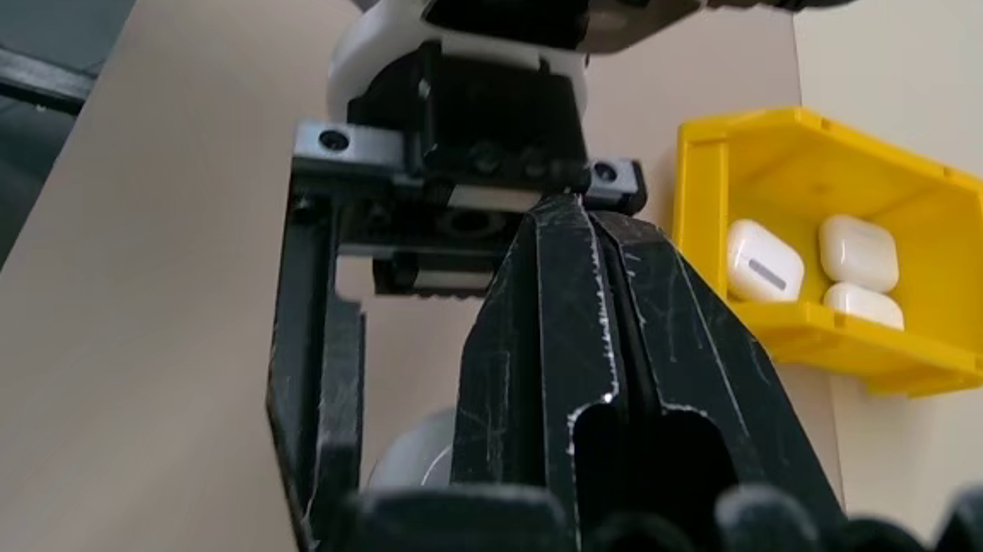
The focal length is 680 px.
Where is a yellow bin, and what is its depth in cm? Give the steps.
Location: (788, 168)
Opposite edges: (820, 367), (888, 146)
Span in the image = √((888 - 820)² + (367 - 146)²) = 231 px
Physical span ≈ 12.4 cm
Depth = focal length × physical span / span in the image = 680 × 12.4 / 231 = 36.5 cm
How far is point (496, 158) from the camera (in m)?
0.133
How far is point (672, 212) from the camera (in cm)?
37.5
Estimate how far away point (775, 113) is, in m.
0.346
